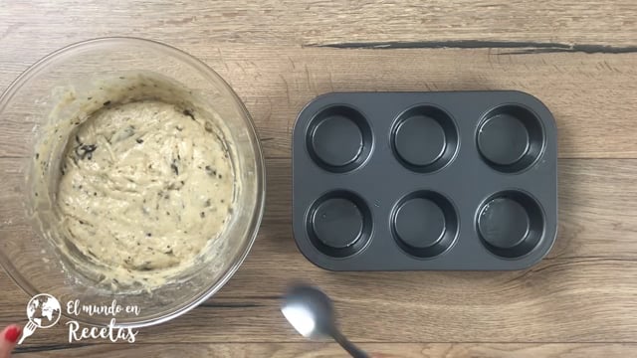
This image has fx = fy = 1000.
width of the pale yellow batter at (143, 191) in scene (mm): 197
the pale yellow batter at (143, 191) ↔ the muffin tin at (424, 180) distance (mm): 284
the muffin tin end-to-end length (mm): 269
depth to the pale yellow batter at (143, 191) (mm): 992
